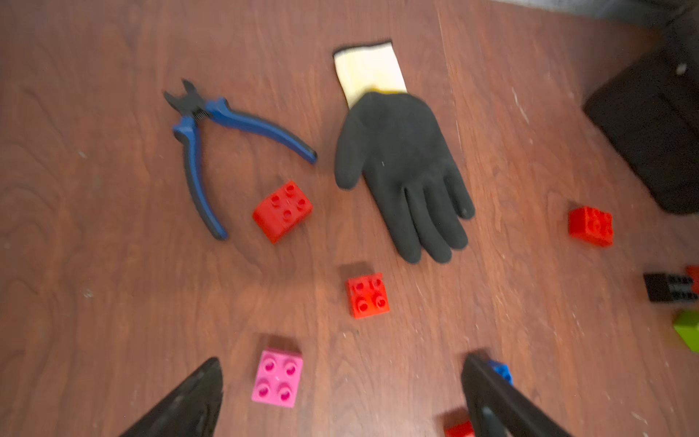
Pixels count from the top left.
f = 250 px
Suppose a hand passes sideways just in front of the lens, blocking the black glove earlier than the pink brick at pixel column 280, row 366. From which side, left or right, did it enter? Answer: right
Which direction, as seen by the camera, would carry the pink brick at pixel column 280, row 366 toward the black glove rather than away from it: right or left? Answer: right
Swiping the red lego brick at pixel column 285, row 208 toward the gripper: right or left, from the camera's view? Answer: right
